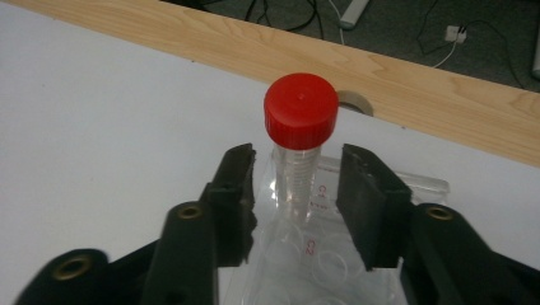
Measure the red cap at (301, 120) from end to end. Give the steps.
True span ≈ 2.1 cm
Edge pixels: (301, 74), (301, 149)
Span in the image = 149 - 74 = 75 px
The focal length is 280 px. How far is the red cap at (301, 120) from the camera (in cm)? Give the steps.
Distance = focal length · true span / span in the image = 280 · 2.1 / 75 = 7.8 cm
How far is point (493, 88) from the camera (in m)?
0.253
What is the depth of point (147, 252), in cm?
6.7
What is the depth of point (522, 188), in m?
0.185
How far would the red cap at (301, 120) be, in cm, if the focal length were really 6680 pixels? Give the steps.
Distance = focal length · true span / span in the image = 6680 · 2.1 / 75 = 187.0 cm
